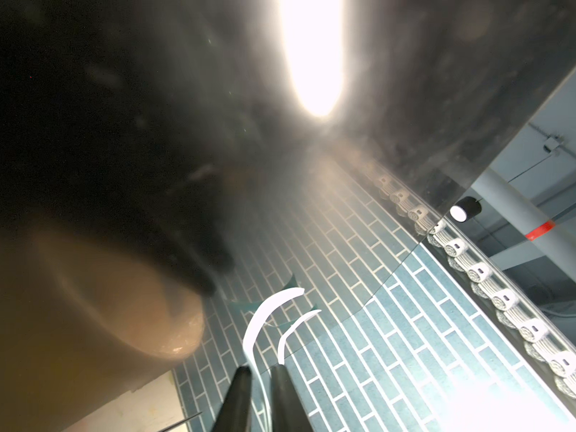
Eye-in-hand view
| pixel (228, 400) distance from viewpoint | 68 mm. |
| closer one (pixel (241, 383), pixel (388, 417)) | Pixel (241, 383). |
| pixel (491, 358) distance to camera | 624 mm. |
